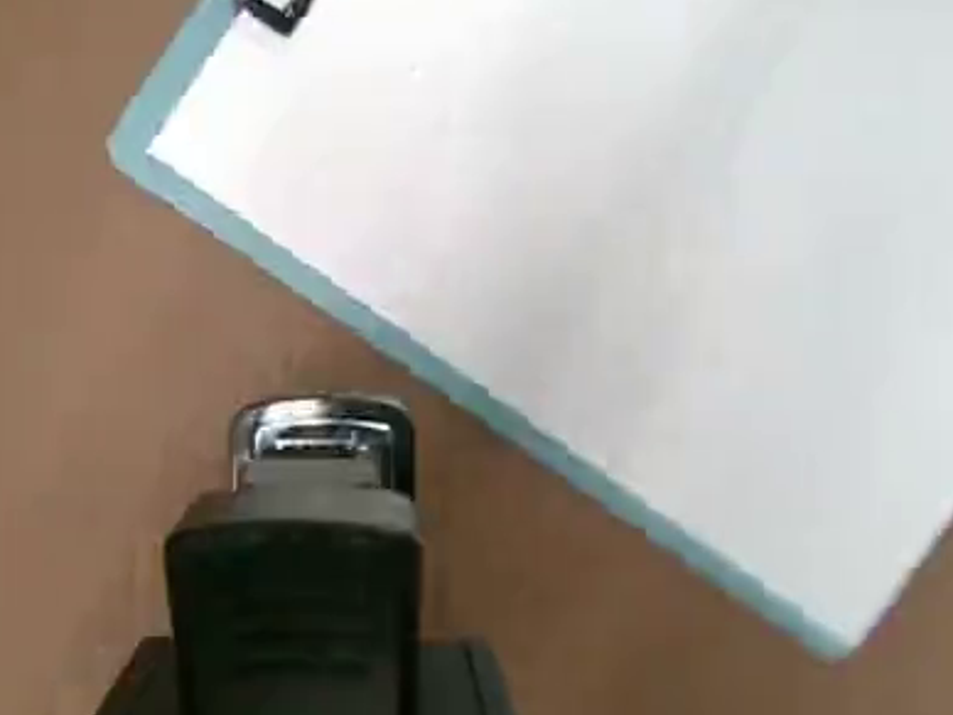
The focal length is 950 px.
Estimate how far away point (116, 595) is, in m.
0.316
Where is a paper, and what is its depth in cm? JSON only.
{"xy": [688, 202], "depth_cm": 31.4}
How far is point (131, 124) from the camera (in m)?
0.299
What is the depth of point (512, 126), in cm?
30.7
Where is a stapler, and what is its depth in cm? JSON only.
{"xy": [295, 642], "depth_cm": 11.5}
